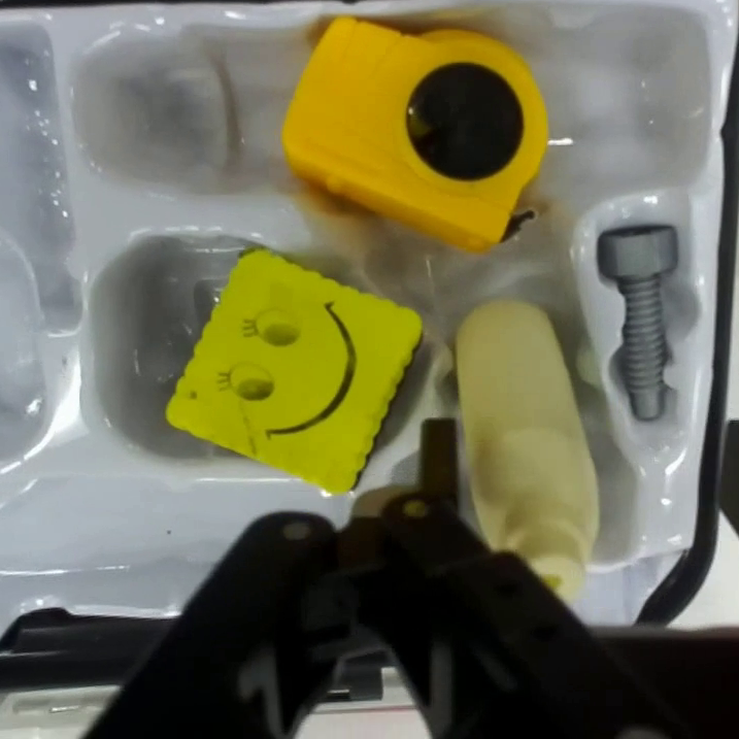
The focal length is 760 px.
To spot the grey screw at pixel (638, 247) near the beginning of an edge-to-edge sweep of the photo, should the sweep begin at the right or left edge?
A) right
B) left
A) right

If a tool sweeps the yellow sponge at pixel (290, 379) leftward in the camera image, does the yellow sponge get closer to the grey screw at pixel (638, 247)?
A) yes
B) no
B) no

